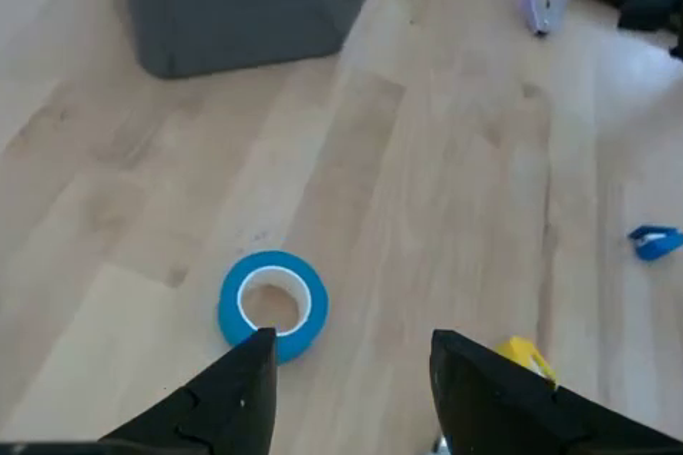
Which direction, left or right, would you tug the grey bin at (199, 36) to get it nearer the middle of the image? right
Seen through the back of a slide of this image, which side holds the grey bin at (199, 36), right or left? right
